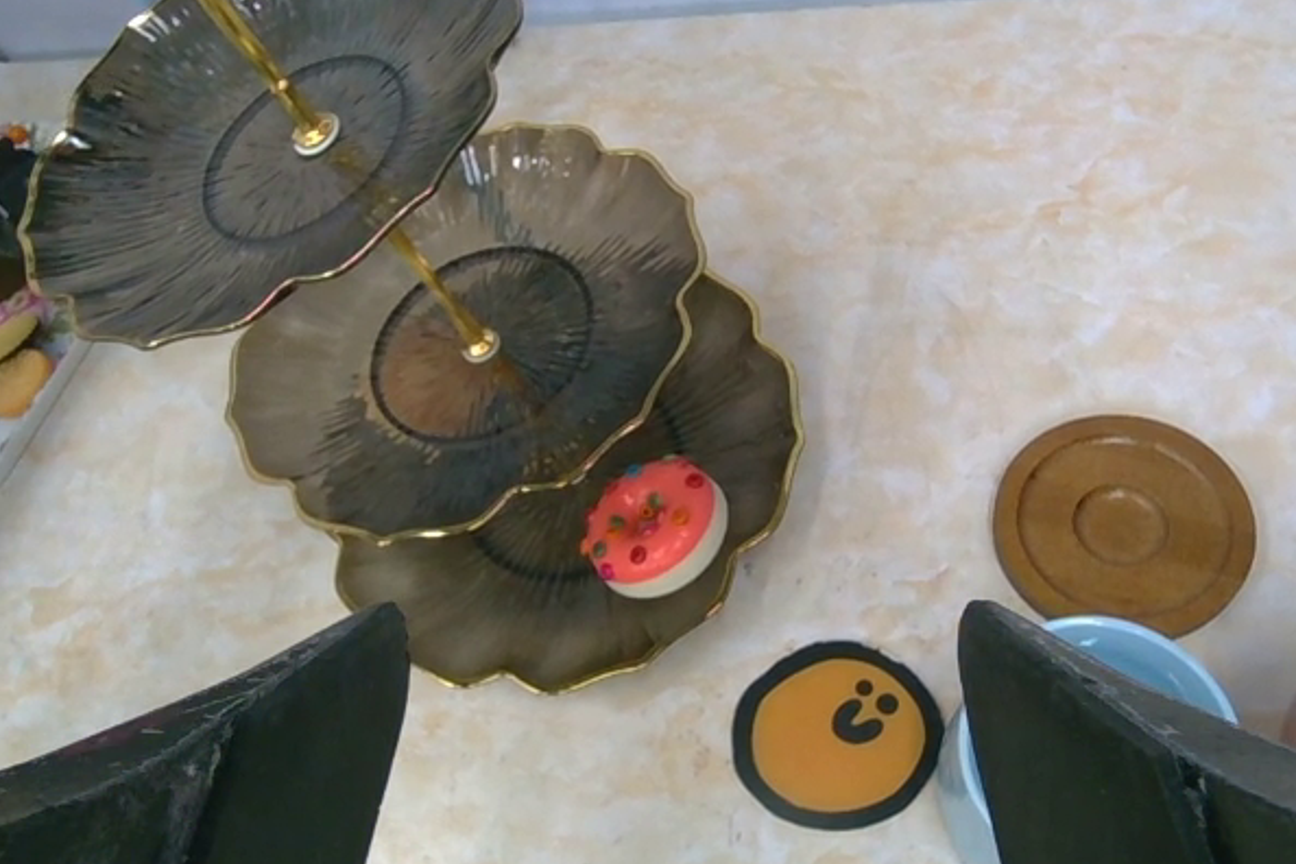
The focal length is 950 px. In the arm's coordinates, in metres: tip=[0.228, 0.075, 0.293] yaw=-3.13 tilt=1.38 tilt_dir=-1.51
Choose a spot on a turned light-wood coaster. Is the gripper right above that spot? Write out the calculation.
Turned light-wood coaster: pixel (1120, 524)
Going straight down, the gripper lands at: (834, 862)
Offset right in the image ≈ 0.139 m
Offset up in the image ≈ 0.138 m
Image right, in the arm's axes = (cos(yaw), sin(yaw)) = (cos(-3.13), sin(-3.13)) = (-1.000, -0.012)
Image up, in the arm's axes = (-sin(yaw), cos(yaw)) = (0.012, -1.000)
Move = offset right · image right + offset up · image up = 0.139 · (-1.000, -0.012) + 0.138 · (0.012, -1.000) = (-0.137, -0.140) m
New position = tip + move = (0.228, 0.075) + (-0.137, -0.140) = (0.091, -0.065) m
Length of the move = √((-0.137)² + (-0.140)²) = 0.196 m
Lined up (within 0.02 m)? 0.196 ≥ 0.02, so no
